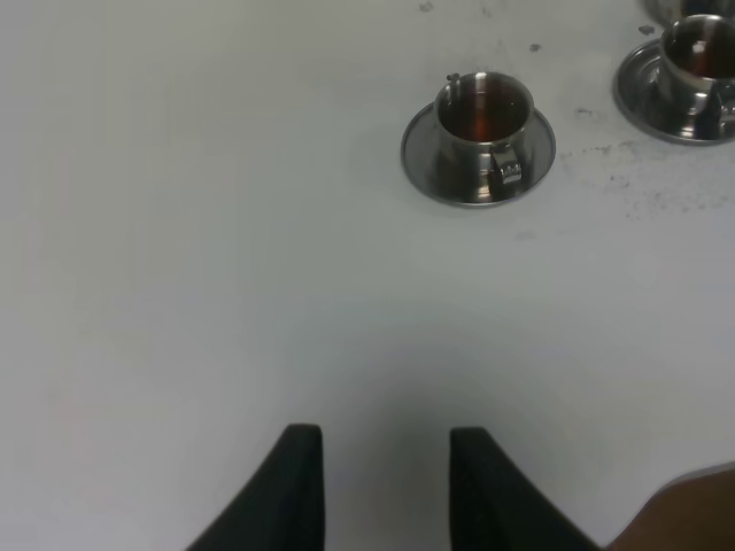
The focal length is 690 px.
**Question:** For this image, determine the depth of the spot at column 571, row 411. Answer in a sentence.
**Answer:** The scene depth at the spot at column 571, row 411 is 35.7cm.

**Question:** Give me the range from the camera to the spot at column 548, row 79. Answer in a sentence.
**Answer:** The camera sees the spot at column 548, row 79 at a depth of 48.2cm.

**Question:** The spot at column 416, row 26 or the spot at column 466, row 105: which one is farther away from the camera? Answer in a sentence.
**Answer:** Seen from the camera, of the spot at column 416, row 26 and the spot at column 466, row 105 the further one is the spot at column 416, row 26.

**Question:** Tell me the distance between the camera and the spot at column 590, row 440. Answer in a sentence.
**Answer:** The spot at column 590, row 440 is at a depth of 34.9cm.

